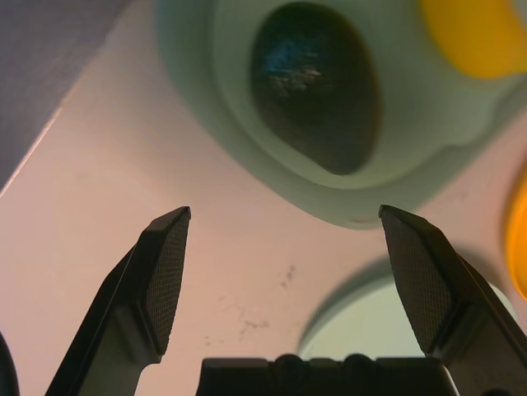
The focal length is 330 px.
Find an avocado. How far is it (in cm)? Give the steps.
Pixel: (316, 87)
Edges: (259, 112), (371, 68)
Apparent size = √((371 - 259)² + (112 - 68)²) = 120 px
Real size ≈ 7.0 cm
Distance from the camera = focal length · real size / apparent size = 330 · 7.0 / 120 = 19.2 cm
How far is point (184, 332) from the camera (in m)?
0.254
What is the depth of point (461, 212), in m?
0.235
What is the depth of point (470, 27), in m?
0.171
